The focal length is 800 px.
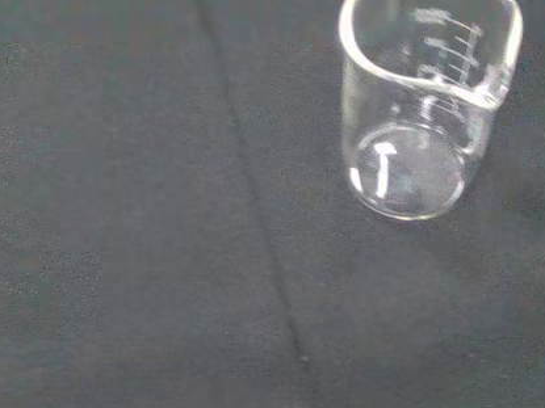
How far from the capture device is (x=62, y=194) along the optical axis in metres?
0.403

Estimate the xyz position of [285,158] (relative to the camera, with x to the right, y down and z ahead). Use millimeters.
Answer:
(7, -23, 409)

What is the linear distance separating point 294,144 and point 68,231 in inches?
4.76

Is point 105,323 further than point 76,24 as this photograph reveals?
No

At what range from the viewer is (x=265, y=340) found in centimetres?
35.4

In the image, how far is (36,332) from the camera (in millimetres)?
361

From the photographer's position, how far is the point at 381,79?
1.039ft

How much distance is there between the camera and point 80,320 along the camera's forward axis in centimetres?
36.3

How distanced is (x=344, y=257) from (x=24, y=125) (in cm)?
18.6

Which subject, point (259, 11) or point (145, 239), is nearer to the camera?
point (145, 239)

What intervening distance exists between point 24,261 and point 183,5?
0.598 ft

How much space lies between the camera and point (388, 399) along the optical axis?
0.337 m

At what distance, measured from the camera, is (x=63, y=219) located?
395 millimetres

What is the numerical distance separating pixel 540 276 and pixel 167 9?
257 millimetres

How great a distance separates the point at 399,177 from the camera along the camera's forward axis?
1.198 feet

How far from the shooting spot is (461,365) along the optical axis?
1.129 ft

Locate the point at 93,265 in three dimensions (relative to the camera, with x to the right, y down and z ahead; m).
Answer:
(-0.084, 0.029, 0.379)

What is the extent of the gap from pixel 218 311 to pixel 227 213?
5.3cm

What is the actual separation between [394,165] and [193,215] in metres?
0.101

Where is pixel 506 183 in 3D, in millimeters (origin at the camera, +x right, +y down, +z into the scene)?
(114, -10, 394)
